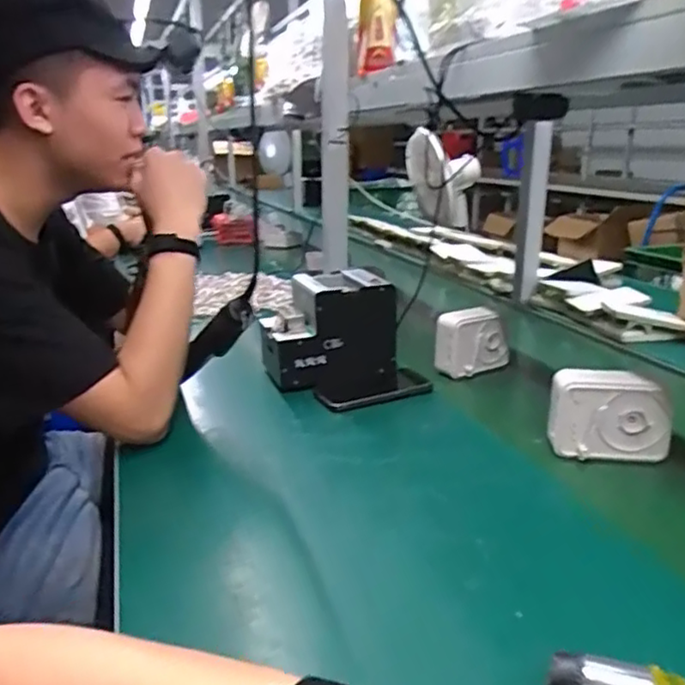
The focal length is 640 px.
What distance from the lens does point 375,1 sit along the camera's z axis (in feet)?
3.542

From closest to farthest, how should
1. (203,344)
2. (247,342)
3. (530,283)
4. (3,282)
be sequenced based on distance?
(3,282)
(203,344)
(247,342)
(530,283)

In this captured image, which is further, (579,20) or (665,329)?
(665,329)

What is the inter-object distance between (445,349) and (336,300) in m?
0.202

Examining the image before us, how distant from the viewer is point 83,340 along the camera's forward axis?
702 millimetres

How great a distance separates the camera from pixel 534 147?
4.454ft

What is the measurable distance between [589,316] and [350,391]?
22.59 inches

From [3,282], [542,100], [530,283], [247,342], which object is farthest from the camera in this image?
[530,283]

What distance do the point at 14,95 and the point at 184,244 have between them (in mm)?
252

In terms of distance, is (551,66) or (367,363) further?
(367,363)

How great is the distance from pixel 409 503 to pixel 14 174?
62.7 cm

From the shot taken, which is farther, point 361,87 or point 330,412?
point 361,87

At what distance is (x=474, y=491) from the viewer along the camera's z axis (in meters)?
0.670

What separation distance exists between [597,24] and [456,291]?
1.120 meters

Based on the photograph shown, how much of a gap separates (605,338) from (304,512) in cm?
75.0

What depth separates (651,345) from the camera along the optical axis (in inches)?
44.69

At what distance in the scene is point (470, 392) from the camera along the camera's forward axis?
96.8 centimetres

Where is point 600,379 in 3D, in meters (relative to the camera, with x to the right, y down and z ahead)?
(0.294, 0.043, 0.733)

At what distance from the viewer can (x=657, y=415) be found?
721 mm

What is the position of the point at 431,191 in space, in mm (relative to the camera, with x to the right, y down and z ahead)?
(377, -639, 2729)

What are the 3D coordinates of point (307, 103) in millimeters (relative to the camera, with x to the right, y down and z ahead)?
(-72, -496, 1334)

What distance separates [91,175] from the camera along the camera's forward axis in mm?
830

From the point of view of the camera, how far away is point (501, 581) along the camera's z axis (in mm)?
531
